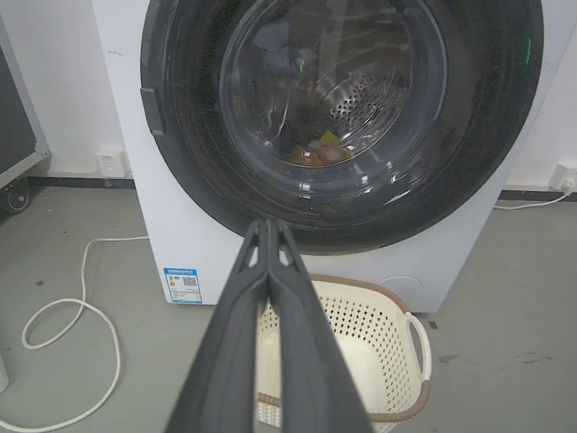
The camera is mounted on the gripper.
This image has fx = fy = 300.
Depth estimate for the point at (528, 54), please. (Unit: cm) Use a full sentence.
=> In this image, the depth of the point at (528, 54) is roughly 33.1 cm.
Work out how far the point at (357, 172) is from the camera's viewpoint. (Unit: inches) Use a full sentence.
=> In camera coordinates, the point at (357, 172) has a depth of 19.5 in.
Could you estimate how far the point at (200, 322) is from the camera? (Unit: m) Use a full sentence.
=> The point at (200, 322) appears at a camera distance of 0.655 m.
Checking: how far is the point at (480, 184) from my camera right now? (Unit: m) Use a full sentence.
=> Looking through the camera, the point at (480, 184) is about 0.423 m away.
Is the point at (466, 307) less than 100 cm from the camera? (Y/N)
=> Y
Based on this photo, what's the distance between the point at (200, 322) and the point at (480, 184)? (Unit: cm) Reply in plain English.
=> Straight-line distance, the point at (200, 322) to the point at (480, 184): 59.6 cm.
